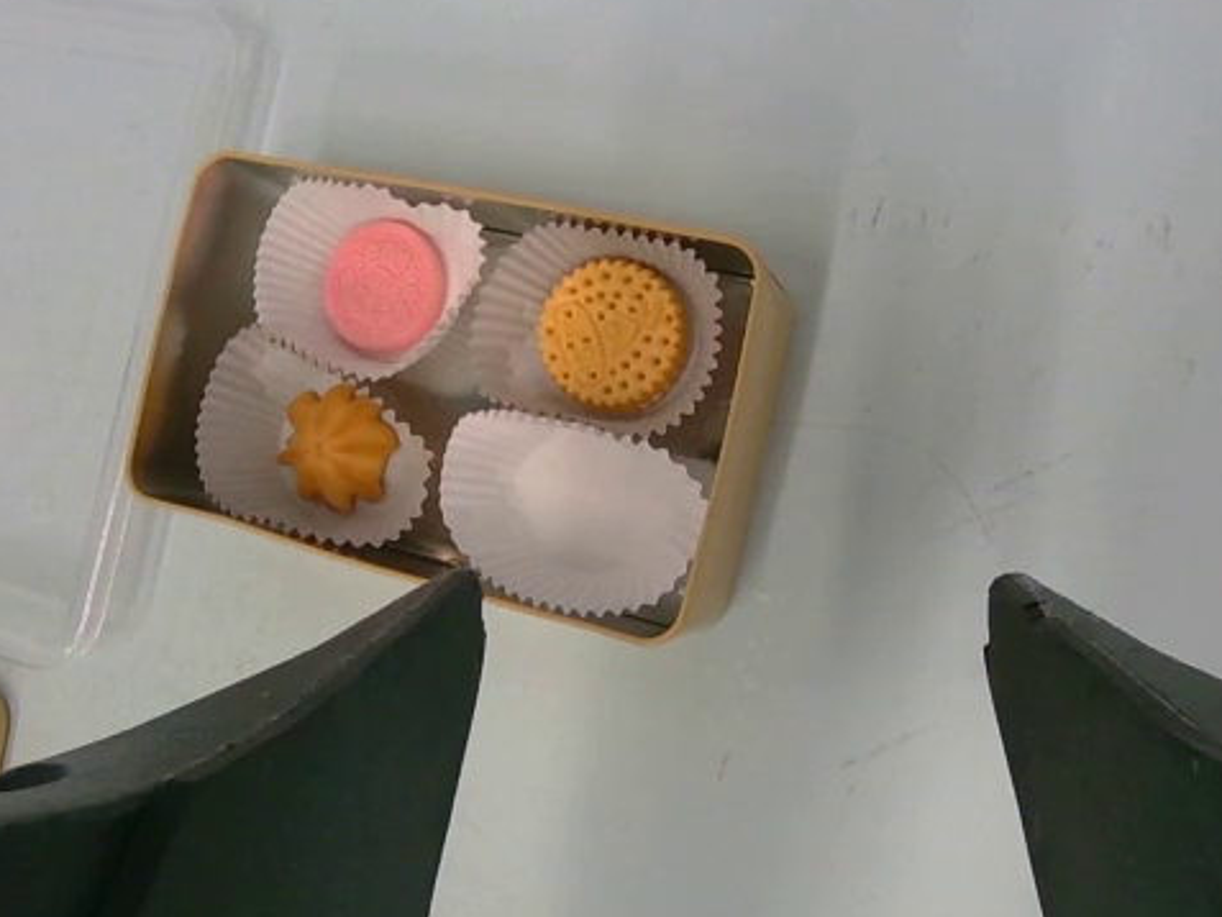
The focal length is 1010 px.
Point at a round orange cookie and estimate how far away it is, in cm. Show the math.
Location: (616, 318)
Edge pixels: (613, 259), (613, 413)
Span in the image = 413 - 259 = 154 px
Actual span ~ 4.8 cm
Depth = focal length * actual span / span in the image = 1010 * 4.8 / 154 = 31.5 cm
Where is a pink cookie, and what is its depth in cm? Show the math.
Location: (382, 280)
Edge pixels: (338, 332), (428, 242)
Span in the image = sqrt((428 - 338)**2 + (332 - 242)**2) = 127 px
Actual span ~ 4.4 cm
Depth = focal length * actual span / span in the image = 1010 * 4.4 / 127 = 35.0 cm
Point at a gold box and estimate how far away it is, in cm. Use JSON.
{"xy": [229, 244], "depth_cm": 32.6}
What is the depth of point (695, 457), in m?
0.304
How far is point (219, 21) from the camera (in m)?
0.375
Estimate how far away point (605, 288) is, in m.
0.314
